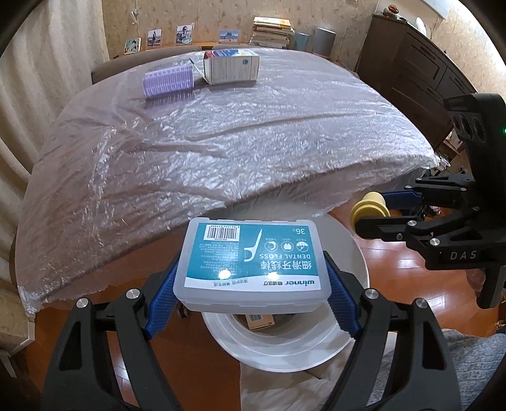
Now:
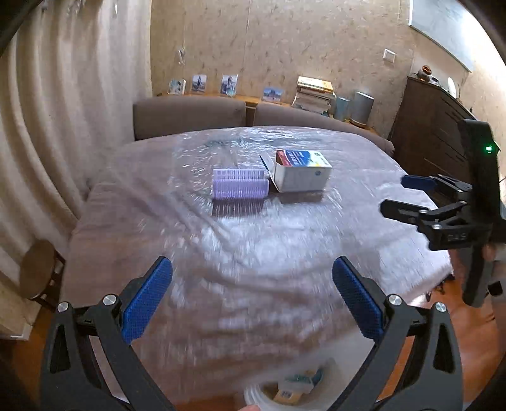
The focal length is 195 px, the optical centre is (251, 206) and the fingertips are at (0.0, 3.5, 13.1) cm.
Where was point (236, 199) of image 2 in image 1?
[166, 93]
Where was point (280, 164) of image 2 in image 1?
[206, 58]
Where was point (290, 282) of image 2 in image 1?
[207, 139]
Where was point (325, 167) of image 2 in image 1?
[251, 56]
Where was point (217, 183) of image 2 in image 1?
[146, 81]
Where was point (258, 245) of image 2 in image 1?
[180, 117]
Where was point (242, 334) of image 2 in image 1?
[153, 188]
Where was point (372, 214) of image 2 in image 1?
[314, 96]
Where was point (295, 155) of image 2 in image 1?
[223, 52]
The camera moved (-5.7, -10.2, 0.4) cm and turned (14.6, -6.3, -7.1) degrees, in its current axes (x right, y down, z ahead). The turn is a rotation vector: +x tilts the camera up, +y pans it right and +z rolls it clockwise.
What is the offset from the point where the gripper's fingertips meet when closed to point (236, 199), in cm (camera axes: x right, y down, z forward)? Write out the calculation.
Match in image 1: (166, 93)
Lens distortion: too large to triangulate
Depth ≈ 27.6 cm
Right of the camera = (x − centre x) × depth ÷ focal length = (236 − 251) × 27.6 ÷ 195 = -2.1 cm
Down from the camera = (y − centre y) × depth ÷ focal length = (199 − 206) × 27.6 ÷ 195 = -1.0 cm
From the fingertips = (right, down, depth) − fingertips = (-2.1, -1.0, 27.6) − (0.0, 3.5, 13.1) = (-2.1, -4.5, 14.5) cm
Would the fingertips close on that exact spot? no
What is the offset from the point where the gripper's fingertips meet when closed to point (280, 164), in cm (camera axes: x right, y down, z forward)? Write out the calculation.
Match in image 1: (206, 58)
Lens distortion: too large to triangulate
Depth ≈ 27.0 cm
Right of the camera ≈ 4.2 cm
Down from the camera ≈ -6.0 cm
From the fingertips = (right, down, depth) − fingertips = (4.2, -6.0, 27.0) − (0.0, 3.5, 13.1) = (4.2, -9.5, 13.9) cm
Would the fingertips close on that exact spot? no
